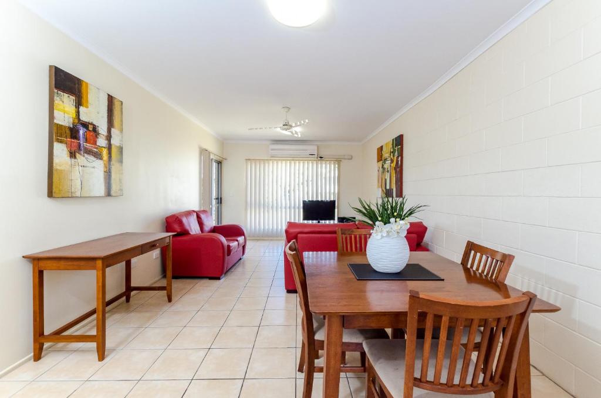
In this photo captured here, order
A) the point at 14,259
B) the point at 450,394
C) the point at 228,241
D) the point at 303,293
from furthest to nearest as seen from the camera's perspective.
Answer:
the point at 228,241 → the point at 14,259 → the point at 303,293 → the point at 450,394

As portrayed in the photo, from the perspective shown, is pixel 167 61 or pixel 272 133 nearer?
pixel 167 61

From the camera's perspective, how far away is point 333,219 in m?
6.68

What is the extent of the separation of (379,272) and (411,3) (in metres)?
1.84

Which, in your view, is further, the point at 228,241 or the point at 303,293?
the point at 228,241

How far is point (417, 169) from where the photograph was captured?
394 cm

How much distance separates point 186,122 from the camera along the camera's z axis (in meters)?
4.79

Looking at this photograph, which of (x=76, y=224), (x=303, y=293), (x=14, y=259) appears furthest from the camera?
(x=76, y=224)

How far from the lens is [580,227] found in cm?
167

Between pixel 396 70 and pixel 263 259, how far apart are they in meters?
3.65

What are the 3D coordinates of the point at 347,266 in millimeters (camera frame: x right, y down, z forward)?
(305, 441, 1868)

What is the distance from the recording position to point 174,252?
3939 millimetres

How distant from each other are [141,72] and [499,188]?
3718 millimetres

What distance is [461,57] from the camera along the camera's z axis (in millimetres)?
2742

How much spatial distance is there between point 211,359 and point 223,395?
0.41 meters

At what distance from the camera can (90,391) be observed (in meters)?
1.74

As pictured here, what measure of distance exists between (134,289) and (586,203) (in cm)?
385

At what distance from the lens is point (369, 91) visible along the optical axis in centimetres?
369

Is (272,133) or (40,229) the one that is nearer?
(40,229)

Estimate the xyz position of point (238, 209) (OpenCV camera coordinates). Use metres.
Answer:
(-1.56, 0.27, 7.18)

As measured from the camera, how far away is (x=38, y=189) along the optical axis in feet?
6.85

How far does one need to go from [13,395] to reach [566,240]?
11.3 ft

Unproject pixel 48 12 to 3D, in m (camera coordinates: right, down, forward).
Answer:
(-1.86, -1.38, 2.11)
